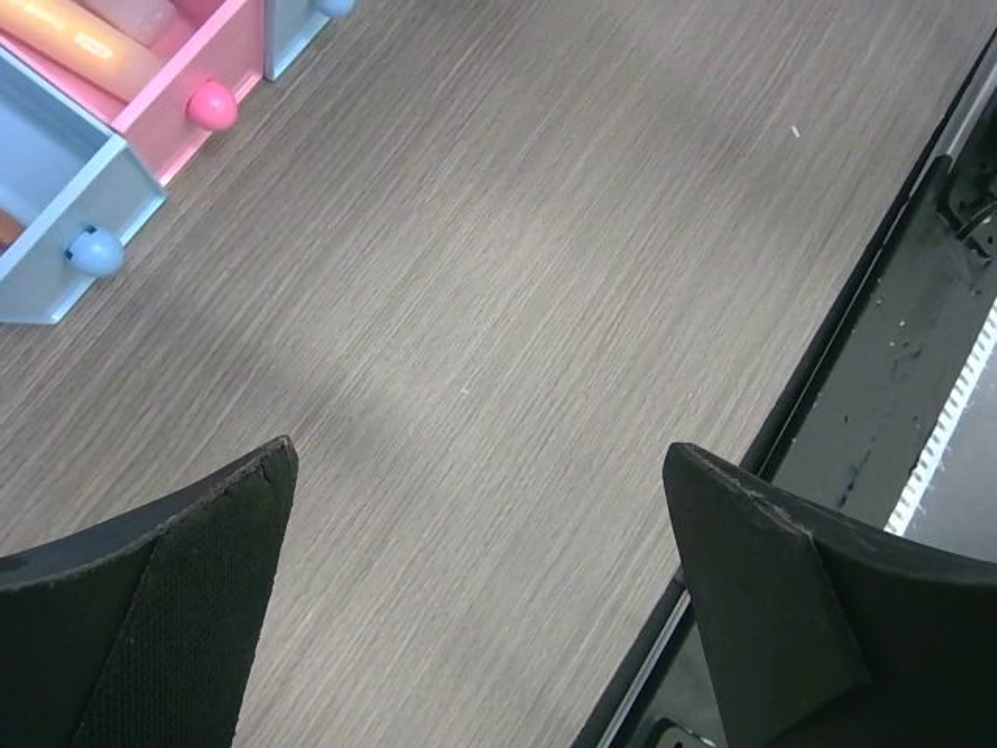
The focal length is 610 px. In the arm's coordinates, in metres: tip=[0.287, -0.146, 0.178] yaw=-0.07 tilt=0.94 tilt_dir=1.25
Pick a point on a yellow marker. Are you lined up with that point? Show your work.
Yellow marker: at (59, 30)
Spot straight below the gripper: (381, 420)
Offset right in the image ≈ -0.131 m
Offset up in the image ≈ 0.157 m
Image right, in the arm's axes = (cos(yaw), sin(yaw)) = (cos(-0.07), sin(-0.07)) = (0.998, -0.070)
Image up, in the arm's axes = (-sin(yaw), cos(yaw)) = (0.070, 0.998)
Move = offset right * image right + offset up * image up = -0.131 * (0.998, -0.070) + 0.157 * (0.070, 0.998) = (-0.120, 0.166) m
Target = tip + move = (0.287, -0.146) + (-0.120, 0.166) = (0.167, 0.020) m
Distance to move = sqrt((-0.120)^2 + 0.166^2) = 0.205 m
Lined up (within 0.02 m)? 0.205 >= 0.02, so no
